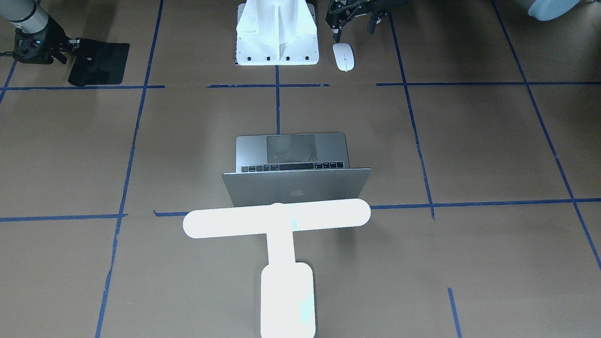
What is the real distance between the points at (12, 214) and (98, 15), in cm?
68.8
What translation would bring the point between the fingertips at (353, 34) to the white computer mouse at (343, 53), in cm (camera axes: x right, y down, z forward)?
1.1, -4.9, 25.8
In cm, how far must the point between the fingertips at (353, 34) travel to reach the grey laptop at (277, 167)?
38.1
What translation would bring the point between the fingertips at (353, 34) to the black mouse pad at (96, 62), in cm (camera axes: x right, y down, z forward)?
-75.5, -1.2, 23.2
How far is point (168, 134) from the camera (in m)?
0.911
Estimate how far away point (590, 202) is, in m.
0.883
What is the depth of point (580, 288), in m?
0.787
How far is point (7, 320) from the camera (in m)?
0.708
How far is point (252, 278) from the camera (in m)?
0.763
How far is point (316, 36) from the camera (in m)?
1.071
